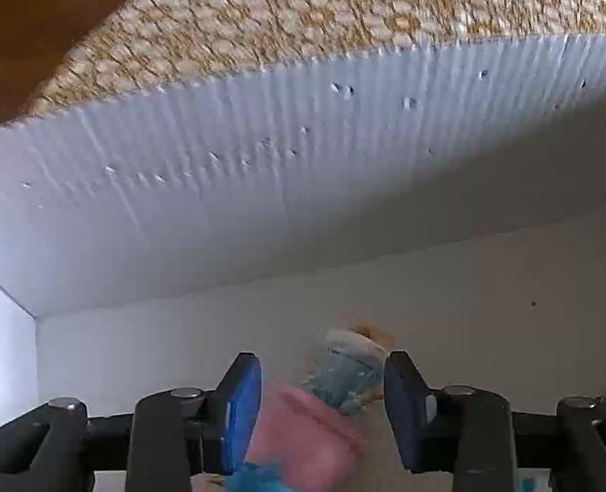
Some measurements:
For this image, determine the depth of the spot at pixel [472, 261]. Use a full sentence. The estimated depth of the spot at pixel [472, 261] from the camera is 22.3 centimeters.
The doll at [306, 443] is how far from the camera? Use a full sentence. The camera's distance to the doll at [306, 443] comes out to 16.2 centimeters.
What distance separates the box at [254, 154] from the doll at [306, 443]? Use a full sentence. The estimated distance from the doll at [306, 443] to the box at [254, 154] is 8.8 centimeters.
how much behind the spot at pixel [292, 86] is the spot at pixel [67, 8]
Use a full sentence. The difference in camera distance, the spot at pixel [67, 8] minus the spot at pixel [292, 86], is 99.4 centimeters.
